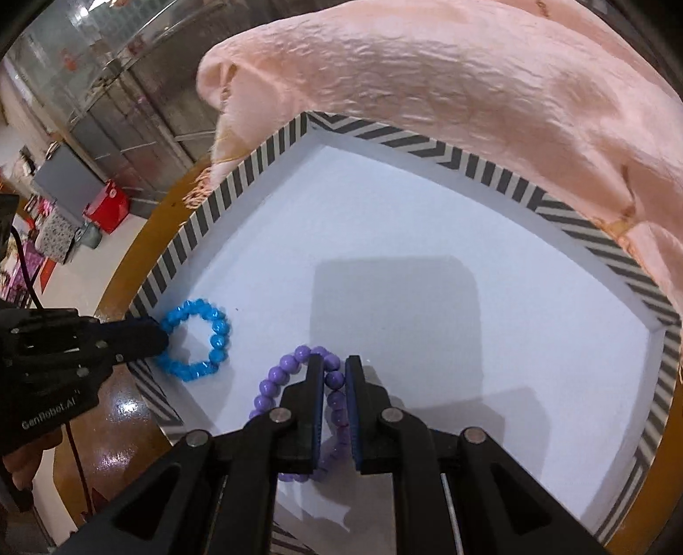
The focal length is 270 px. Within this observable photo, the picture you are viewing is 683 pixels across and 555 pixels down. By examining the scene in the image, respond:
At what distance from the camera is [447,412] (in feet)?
0.374

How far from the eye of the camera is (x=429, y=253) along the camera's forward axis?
0.500 feet

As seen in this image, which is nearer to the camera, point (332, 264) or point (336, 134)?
point (332, 264)

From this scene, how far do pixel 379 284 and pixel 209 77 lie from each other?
24.2 cm

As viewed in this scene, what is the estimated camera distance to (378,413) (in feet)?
0.247

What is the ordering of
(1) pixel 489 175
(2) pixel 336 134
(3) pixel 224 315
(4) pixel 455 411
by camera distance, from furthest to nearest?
(2) pixel 336 134, (3) pixel 224 315, (1) pixel 489 175, (4) pixel 455 411

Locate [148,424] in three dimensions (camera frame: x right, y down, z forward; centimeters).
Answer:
(-14.4, 10.8, 13.9)

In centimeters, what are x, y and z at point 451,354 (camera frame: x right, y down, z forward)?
(5.7, 3.9, 12.6)

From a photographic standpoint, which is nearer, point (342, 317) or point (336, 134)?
point (342, 317)

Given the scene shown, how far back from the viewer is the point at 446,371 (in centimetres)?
12.3

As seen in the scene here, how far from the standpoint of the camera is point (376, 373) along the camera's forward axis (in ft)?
0.426

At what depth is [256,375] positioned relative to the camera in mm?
140

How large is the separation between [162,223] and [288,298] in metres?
0.187

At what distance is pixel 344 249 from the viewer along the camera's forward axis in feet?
0.538

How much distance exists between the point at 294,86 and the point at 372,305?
0.210 m

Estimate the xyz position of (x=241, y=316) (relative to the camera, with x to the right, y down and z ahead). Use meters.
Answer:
(-0.062, 0.024, 0.158)

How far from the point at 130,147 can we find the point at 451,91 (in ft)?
5.550

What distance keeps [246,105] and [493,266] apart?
0.216 metres

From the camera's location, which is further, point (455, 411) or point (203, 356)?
point (203, 356)

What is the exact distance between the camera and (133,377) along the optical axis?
0.398 ft

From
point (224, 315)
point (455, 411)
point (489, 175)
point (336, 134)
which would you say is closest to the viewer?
point (455, 411)

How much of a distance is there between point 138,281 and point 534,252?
1.060ft

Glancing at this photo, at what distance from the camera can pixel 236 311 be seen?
160 mm
